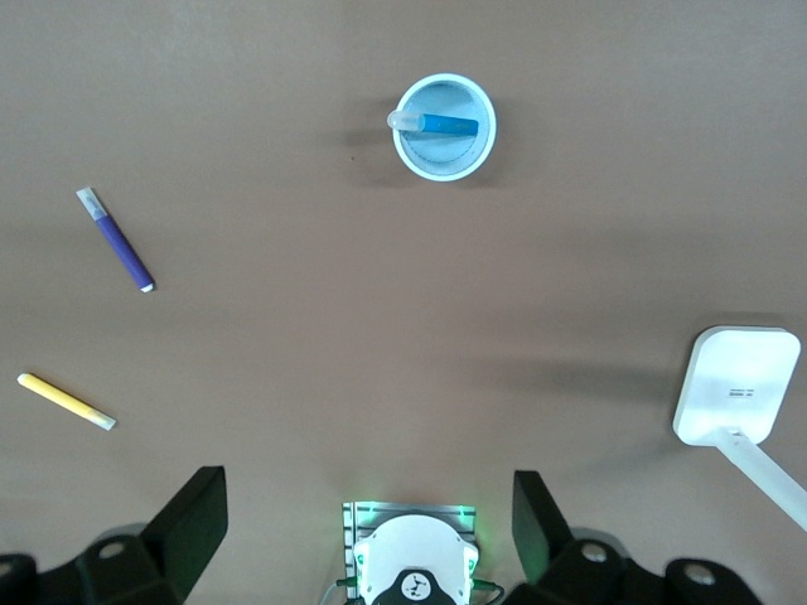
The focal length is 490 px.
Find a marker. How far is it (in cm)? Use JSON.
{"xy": [127, 255], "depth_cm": 57.4}
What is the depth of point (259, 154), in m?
0.536
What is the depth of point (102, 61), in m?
0.506
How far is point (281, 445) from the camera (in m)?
0.680
